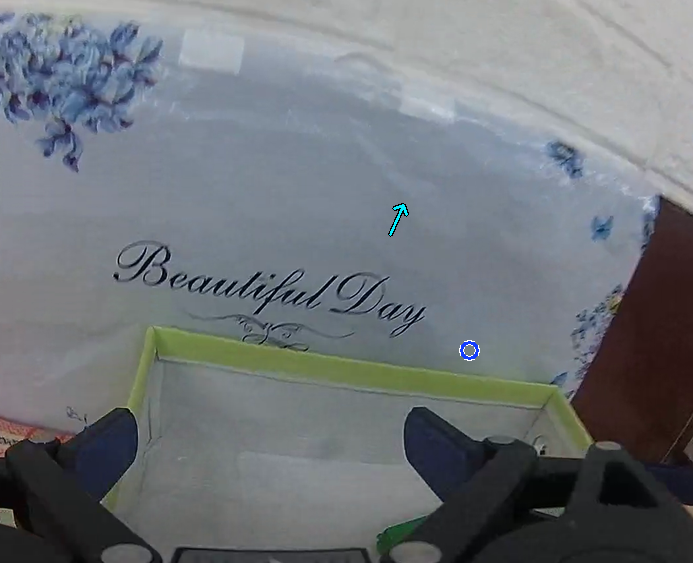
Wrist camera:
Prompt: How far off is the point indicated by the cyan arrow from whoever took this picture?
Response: 24.8 cm

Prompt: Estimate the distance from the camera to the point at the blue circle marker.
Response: 29.8 cm

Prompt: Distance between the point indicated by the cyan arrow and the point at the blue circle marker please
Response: 10.7 cm

